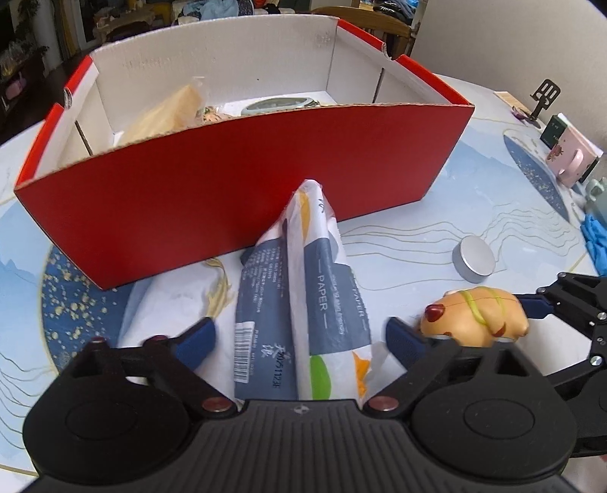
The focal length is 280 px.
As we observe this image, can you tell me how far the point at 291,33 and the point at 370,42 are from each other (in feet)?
0.300

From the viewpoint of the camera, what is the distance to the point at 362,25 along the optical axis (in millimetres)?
762

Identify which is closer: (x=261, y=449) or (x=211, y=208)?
(x=261, y=449)

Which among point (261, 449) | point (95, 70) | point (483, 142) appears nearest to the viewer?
point (261, 449)

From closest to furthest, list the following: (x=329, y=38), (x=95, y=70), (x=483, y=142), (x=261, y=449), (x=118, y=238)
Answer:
(x=261, y=449), (x=118, y=238), (x=95, y=70), (x=329, y=38), (x=483, y=142)

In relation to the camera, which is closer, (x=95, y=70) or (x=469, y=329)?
(x=469, y=329)

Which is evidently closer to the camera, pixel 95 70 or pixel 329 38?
pixel 95 70

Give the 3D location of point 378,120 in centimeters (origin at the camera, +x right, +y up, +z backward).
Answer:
(4.1, 7.0, -13.4)

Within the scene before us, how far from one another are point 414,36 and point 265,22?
3.226 feet

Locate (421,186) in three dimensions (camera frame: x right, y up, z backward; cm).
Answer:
(10.3, 5.7, -22.4)

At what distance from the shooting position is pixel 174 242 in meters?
0.158

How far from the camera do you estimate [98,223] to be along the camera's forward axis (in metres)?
0.117

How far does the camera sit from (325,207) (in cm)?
12.2

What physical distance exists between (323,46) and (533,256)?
13.30 inches

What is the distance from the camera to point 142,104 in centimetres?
24.4

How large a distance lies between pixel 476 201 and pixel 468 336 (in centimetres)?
18.3

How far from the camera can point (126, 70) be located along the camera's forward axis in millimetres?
203

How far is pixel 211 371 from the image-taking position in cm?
15.4

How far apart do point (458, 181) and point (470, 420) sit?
0.288 metres

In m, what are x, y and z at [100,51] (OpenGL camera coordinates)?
(-0.196, 0.197, -0.169)

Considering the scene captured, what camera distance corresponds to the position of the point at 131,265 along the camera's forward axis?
6.25 inches

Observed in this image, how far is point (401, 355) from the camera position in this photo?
4.50 inches

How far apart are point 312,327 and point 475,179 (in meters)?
0.293
